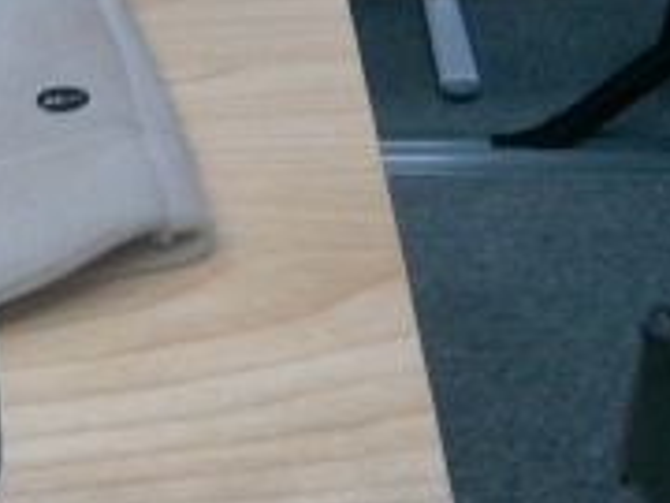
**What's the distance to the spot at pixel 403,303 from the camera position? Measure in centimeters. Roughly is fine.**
18 centimeters.

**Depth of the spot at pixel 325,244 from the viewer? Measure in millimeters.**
198 millimeters.

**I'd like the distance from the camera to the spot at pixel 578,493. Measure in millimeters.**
861 millimeters.

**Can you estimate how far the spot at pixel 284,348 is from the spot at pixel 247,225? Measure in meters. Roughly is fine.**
0.04 meters.

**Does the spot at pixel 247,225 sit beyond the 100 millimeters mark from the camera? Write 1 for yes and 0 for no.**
1

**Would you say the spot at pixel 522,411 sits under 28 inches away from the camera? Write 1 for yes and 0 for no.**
0

